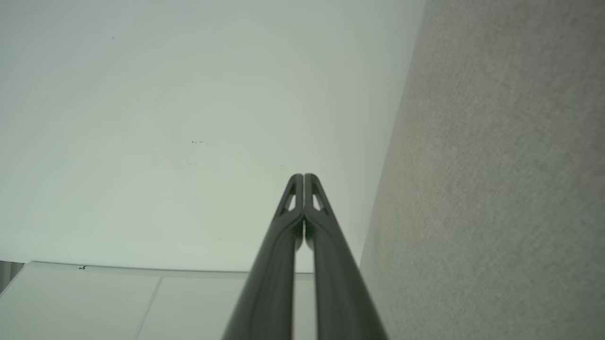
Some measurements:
The surface at (549,89) lies at roughly 12.2 cm from the camera.
The depth of the surface at (67,149) is 59.4 cm.
The surface at (350,112) sits 55.9 cm from the camera.
